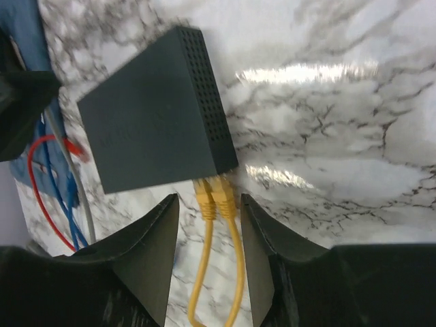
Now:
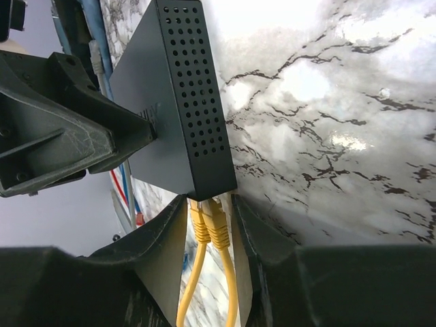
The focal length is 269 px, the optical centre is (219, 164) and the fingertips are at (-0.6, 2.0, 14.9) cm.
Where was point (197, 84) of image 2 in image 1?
[206, 88]
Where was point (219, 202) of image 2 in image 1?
[227, 180]
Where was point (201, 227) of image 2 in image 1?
[210, 207]
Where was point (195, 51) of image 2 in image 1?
[202, 64]
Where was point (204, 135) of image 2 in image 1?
[215, 125]
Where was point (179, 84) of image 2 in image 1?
[196, 87]
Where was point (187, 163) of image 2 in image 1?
[207, 144]
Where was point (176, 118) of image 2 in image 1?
[195, 113]
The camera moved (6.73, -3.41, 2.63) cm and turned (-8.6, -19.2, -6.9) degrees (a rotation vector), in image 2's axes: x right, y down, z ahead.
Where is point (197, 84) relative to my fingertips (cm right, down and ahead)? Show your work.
In image 1: (206, 88)
Lens distortion: small
Without the rotation = (206, 88) rotated by (8.6, 19.2, 6.9) degrees = (313, 41)
Shift in x = 313 - 197 = 116 px
Pixels from centre = 313 - 219 = 94 px
Depth = (focal length * move right - pixels from centre * move ahead) / shift = (269 * 6.73 - 94 * 2.63) / 116 = (1810.37 - 247.22) / 116 = 1563.15 / 116 = 13.5 cm
Right of the camera = (x - centre x) * depth / focal length = (197 - 219) * 13.5 / 269 = -1.1 cm
Down from the camera = (y - centre y) * depth / focal length = (84 - 164) * 13.5 / 269 = -4.0 cm
From the fingertips = (right, down, depth) - fingertips = (-1.1, -4.0, 13.5) - (-0.6, 2.0, 14.9) = (-0.5, -6.0, -1.4) cm
Between the fingers? no
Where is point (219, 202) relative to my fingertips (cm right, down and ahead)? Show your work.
In image 1: (227, 180)
Lens distortion: small
Without the rotation = (227, 180) rotated by (8.6, 19.2, 6.9) degrees = (322, 146)
Shift in x = 322 - 219 = 103 px
Pixels from centre = 322 - 219 = 103 px
Depth = (focal length * move right - pixels from centre * move ahead) / shift = (269 * 6.73 - 103 * 2.63) / 103 = (1810.37 - 270.89) / 103 = 1539.48 / 103 = 14.9 cm
Right of the camera = (x - centre x) * depth / focal length = (219 - 219) * 14.9 / 269 = 0.0 cm
Down from the camera = (y - centre y) * depth / focal length = (202 - 164) * 14.9 / 269 = 2.1 cm
From the fingertips = (right, down, depth) - fingertips = (0.0, 2.1, 14.9) - (-0.6, 2.0, 14.9) = (0.6, 0.1, 0.0) cm
Between the fingers? yes
